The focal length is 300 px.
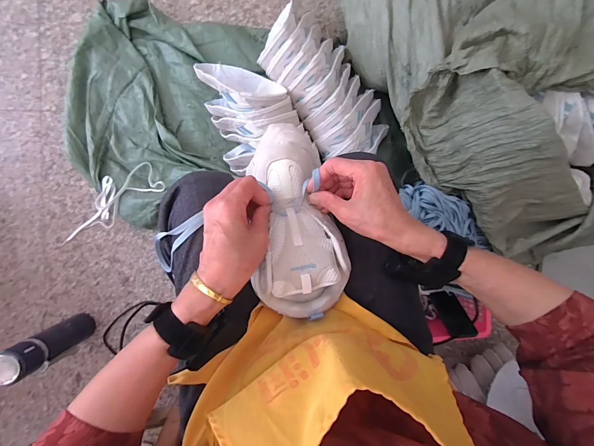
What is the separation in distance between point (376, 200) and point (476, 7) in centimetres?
59.2

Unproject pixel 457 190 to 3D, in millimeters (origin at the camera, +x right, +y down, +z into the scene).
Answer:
(381, -77, 706)

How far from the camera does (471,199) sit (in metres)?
0.690

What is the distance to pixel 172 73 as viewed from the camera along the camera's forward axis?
0.785 m

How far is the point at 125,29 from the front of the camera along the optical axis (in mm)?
754

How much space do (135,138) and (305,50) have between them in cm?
47.5

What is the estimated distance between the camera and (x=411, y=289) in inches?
16.47

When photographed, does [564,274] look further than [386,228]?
Yes

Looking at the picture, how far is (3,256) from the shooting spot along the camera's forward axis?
2.336ft

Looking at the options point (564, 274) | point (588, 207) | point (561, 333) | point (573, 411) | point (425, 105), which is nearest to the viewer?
point (573, 411)

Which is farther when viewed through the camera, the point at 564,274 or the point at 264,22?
the point at 564,274

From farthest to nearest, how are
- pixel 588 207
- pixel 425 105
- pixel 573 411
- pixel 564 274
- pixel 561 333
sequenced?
pixel 564 274 > pixel 588 207 > pixel 425 105 > pixel 561 333 > pixel 573 411

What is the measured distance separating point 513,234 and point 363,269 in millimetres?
571

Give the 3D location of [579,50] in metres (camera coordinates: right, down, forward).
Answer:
(0.568, -0.347, 0.597)

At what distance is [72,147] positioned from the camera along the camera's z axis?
0.727m

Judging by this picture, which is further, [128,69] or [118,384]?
[128,69]

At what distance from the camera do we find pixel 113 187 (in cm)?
72.6

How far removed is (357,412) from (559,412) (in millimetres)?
177

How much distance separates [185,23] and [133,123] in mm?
302

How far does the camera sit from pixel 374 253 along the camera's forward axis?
15.66 inches

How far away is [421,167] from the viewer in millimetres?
706

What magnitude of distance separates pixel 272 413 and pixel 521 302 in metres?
0.268

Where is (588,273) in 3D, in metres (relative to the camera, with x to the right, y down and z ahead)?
(0.997, 0.172, 1.015)
